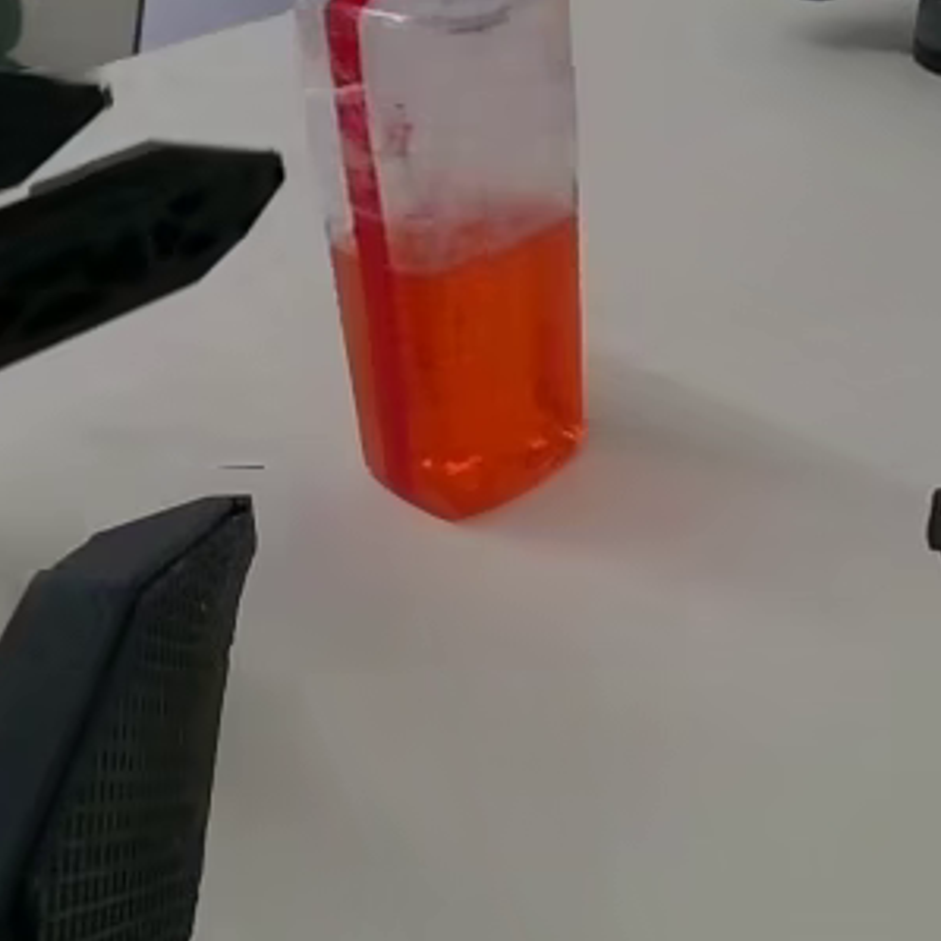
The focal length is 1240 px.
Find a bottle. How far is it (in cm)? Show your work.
Location: (442, 121)
Endpoints: (324, 183), (575, 161)
Size in pixels = sqrt((575 - 324)**2 + (183 - 161)**2) = 252 px
True size ~ 6.1 cm
Depth = focal length * true size / size in pixels = 1240 * 6.1 / 252 = 30.0 cm
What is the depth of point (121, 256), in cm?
25.2
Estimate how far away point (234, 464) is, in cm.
34.7
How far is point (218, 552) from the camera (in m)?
0.094
